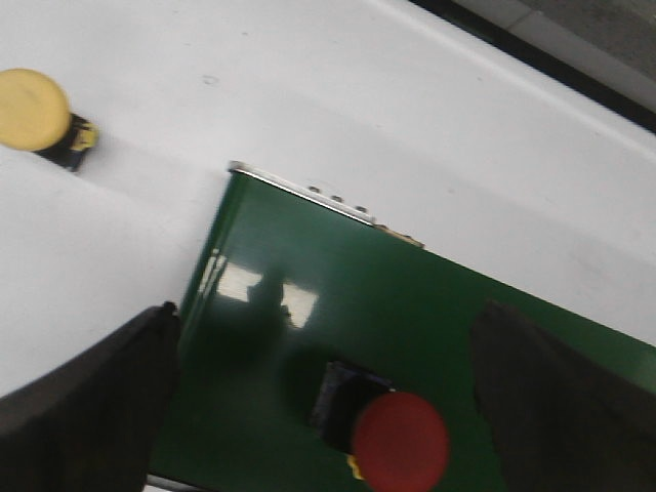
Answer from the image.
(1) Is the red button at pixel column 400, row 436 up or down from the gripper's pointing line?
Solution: down
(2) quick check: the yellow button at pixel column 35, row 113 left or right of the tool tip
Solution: left
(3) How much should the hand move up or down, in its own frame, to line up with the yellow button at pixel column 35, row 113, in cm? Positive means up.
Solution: 3.8
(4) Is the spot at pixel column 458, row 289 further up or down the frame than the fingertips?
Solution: Up
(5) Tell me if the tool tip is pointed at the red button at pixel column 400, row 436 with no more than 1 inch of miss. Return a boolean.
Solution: False
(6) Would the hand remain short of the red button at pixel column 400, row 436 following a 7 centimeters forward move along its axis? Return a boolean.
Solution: False
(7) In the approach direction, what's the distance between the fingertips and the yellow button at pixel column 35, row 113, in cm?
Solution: 13.9
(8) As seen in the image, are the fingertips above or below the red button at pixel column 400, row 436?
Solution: Above
